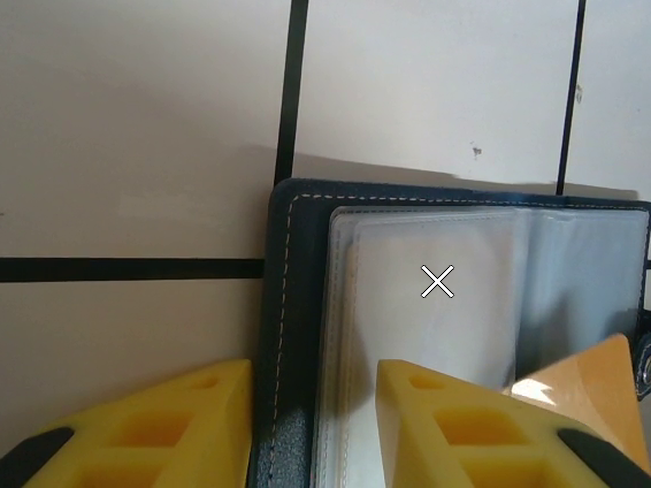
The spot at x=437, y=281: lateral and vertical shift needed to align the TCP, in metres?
0.028 right, 0.012 up
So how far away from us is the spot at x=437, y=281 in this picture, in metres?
0.105
